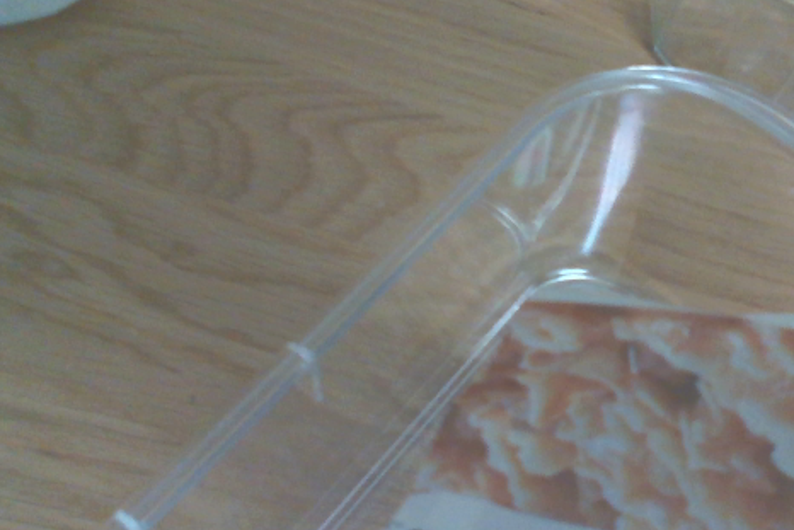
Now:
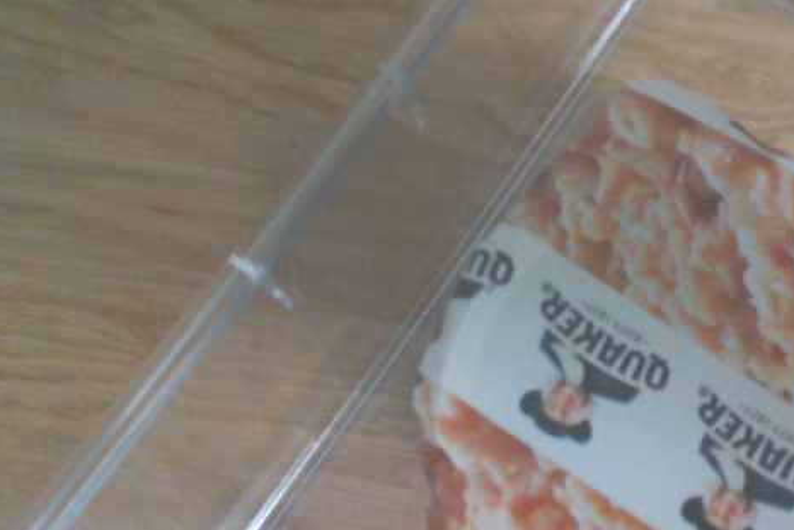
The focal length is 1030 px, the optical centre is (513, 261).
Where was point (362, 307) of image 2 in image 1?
out of view
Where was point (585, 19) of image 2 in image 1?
[478, 314]
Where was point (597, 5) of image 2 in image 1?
[490, 304]
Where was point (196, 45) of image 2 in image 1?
[118, 302]
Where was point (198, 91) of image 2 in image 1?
[111, 344]
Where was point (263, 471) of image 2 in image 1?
out of view
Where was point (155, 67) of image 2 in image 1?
[75, 319]
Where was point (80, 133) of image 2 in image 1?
out of view
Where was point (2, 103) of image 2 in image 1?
out of view
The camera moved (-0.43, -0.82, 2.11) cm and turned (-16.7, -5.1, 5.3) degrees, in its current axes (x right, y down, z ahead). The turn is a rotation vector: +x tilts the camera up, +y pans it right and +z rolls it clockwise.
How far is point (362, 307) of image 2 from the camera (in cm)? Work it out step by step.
Match in image 1: out of view, so can't triangulate
Estimated depth ≈ 23.5 cm
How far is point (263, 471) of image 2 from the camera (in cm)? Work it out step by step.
Match in image 1: out of view, so can't triangulate
Estimated depth ≈ 22.7 cm
